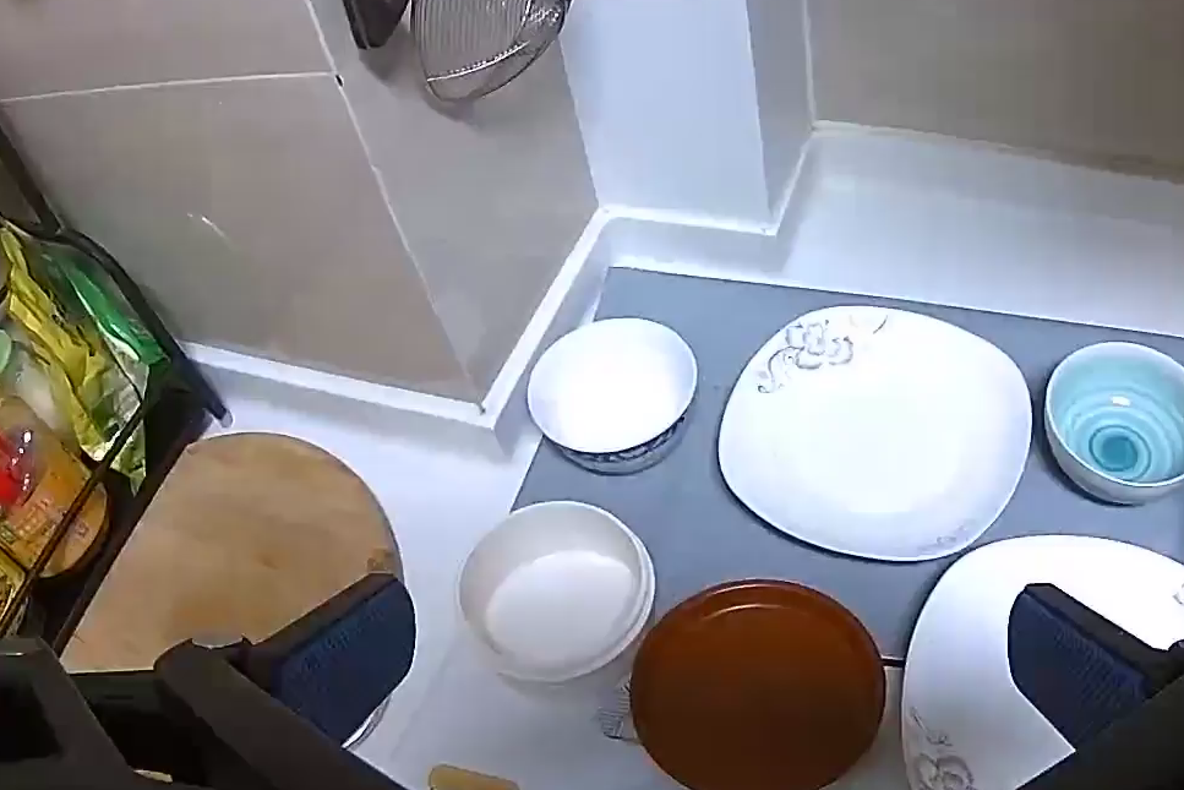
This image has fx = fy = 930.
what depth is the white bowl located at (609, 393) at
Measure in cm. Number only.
63.3
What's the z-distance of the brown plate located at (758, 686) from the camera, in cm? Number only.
52.5
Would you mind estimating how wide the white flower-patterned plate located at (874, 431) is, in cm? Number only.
20.6
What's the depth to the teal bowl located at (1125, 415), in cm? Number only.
61.3
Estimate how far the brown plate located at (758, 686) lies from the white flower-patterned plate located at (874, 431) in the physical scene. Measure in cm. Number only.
20.2
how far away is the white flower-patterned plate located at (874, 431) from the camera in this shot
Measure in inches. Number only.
25.1
